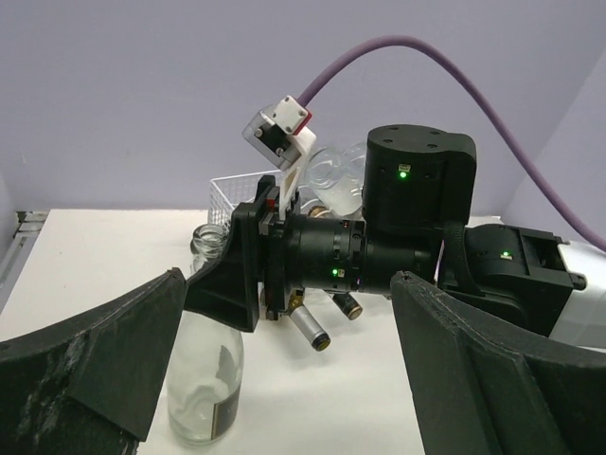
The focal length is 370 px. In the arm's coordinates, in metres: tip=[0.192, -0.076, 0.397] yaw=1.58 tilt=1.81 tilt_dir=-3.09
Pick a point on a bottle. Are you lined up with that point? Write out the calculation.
Bottle: pixel (204, 380)
Spot straight below the gripper: below the picture
Error right in the picture: about -0.049 m
Error up in the picture: about 0.094 m
Picture right, in the arm's axes = (cos(yaw), sin(yaw)) = (cos(1.58), sin(1.58)) = (-0.009, 1.000)
Picture up, in the arm's axes = (-sin(yaw), cos(yaw)) = (-1.000, -0.009)
Move = error right * picture right + error up * picture up = -0.049 * (-0.009, 1.000) + 0.094 * (-1.000, -0.009) = (-0.094, -0.050) m
Target = tip + move = (0.192, -0.076) + (-0.094, -0.050) = (0.098, -0.126) m
Distance to move = sqrt((-0.094)^2 + (-0.050)^2) = 0.106 m
Lined up (within 0.02 m)? 0.106 >= 0.02, so no
